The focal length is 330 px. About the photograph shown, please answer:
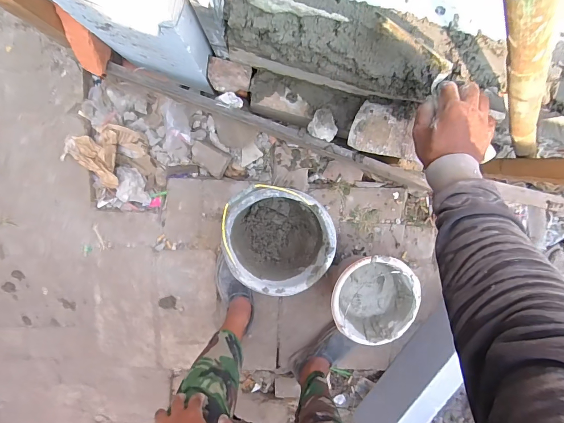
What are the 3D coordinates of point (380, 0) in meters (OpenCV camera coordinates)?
(0.164, -0.349, 0.547)

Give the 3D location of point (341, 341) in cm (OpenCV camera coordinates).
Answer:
(19.1, 41.5, 105.7)

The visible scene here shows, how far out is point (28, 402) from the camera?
1.057m

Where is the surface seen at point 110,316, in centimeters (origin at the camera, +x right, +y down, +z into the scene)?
(-54.4, 33.3, 104.5)

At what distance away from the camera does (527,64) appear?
0.295 m

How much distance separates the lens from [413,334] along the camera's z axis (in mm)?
1128

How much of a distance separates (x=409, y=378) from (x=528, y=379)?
2.902 feet

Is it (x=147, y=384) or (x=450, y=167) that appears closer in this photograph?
(x=450, y=167)

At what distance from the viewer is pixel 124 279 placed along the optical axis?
1.033 m

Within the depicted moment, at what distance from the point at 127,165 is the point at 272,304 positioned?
629 millimetres

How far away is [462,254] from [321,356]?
754 millimetres

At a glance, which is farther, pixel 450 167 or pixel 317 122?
pixel 317 122

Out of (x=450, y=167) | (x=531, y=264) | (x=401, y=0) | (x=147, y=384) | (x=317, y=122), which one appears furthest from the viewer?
(x=147, y=384)

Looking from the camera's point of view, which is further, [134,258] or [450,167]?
[134,258]

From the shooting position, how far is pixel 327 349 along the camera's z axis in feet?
3.436

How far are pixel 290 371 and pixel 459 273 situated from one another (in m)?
0.897

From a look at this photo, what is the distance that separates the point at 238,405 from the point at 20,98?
47.14 inches

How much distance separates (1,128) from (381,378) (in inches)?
55.99

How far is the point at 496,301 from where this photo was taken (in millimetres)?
336

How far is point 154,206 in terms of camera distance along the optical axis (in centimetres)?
103.4

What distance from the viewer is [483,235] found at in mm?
381

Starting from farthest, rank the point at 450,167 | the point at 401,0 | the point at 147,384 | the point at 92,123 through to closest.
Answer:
the point at 147,384 > the point at 92,123 > the point at 401,0 > the point at 450,167

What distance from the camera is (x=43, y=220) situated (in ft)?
3.224
